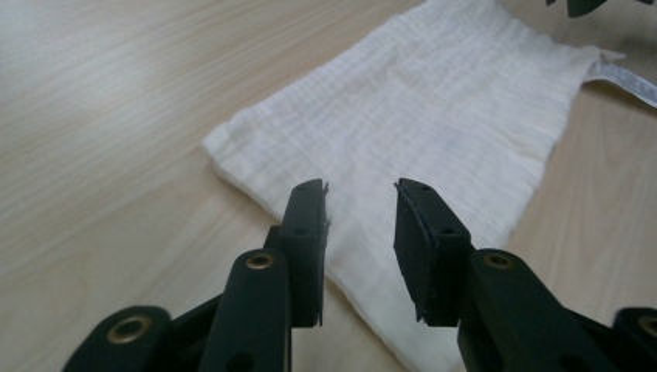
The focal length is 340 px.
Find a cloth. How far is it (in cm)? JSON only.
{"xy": [434, 107], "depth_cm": 21.7}
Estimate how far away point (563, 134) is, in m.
0.222
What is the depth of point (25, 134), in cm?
17.0
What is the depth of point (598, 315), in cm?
15.2
